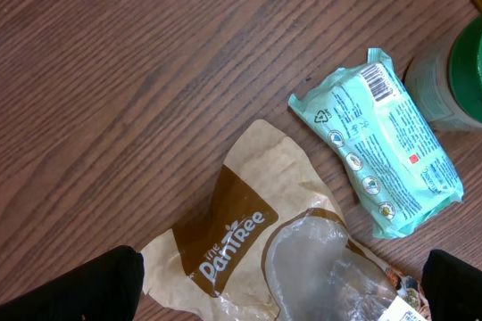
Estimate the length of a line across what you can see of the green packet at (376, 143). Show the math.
Real size ~ 12.3 cm
Edge pixels: (334, 72), (422, 222)
Size in the image = sqrt((422 - 334)**2 + (222 - 72)**2) = 174 px
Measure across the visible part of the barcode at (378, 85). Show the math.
Real size ~ 2.4 cm
Edge pixels: (369, 67), (385, 97)
Size in the image = sqrt((385 - 369)**2 + (97 - 67)**2) = 34 px
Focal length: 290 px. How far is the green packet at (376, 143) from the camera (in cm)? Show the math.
Depth = focal length * real size / size in the image = 290 * 12.3 / 174 = 20.5 cm
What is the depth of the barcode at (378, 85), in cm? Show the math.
Depth = focal length * real size / size in the image = 290 * 2.4 / 34 = 20.5 cm
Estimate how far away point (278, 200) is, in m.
0.196
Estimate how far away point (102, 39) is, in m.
0.217
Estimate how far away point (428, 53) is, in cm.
19.2
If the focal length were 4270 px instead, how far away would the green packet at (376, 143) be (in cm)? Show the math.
Depth = focal length * real size / size in the image = 4270 * 12.3 / 174 = 301.8 cm
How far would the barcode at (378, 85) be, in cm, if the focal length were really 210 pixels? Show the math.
Depth = focal length * real size / size in the image = 210 * 2.4 / 34 = 14.8 cm
